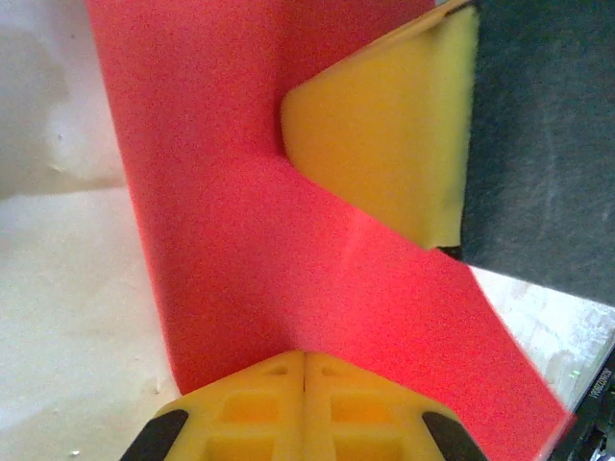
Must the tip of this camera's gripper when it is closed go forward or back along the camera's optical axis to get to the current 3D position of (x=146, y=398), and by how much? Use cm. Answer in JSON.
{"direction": "back", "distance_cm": 2.1}

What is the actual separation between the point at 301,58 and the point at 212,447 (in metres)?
0.074

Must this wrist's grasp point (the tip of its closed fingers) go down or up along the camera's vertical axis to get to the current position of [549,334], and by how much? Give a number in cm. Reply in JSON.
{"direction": "down", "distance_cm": 2.7}

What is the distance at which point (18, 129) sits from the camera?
0.053 meters

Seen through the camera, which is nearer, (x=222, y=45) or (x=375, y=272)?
(x=222, y=45)

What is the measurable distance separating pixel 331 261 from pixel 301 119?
3.9 centimetres

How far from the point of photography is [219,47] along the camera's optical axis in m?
0.067

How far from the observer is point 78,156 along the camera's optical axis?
5.8 centimetres

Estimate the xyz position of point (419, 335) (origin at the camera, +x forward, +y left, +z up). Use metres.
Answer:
(0.129, -0.040, -0.035)

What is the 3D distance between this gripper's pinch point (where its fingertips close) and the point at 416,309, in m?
0.050

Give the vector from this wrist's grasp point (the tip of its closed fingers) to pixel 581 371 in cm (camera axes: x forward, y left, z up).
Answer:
(20.6, -22.5, -7.6)

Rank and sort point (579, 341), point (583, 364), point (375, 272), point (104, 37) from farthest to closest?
1. point (583, 364)
2. point (579, 341)
3. point (375, 272)
4. point (104, 37)

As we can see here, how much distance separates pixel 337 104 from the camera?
0.062 metres

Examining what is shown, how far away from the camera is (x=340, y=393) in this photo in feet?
0.234

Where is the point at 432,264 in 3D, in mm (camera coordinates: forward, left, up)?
(127, -44, -10)

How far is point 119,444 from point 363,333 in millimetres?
67

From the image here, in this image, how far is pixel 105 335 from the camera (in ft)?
0.216

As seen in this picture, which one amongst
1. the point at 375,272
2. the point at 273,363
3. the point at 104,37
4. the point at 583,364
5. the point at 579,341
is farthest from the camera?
the point at 583,364

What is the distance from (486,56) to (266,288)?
0.061 m

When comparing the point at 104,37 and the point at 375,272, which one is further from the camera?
the point at 375,272

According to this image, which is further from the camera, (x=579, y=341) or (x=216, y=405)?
(x=579, y=341)

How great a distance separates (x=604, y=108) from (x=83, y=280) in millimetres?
79

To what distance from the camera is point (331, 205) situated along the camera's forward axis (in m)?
0.093

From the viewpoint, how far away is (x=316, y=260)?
0.093m

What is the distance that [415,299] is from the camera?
124mm

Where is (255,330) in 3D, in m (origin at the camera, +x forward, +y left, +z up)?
(0.086, 0.010, -0.022)
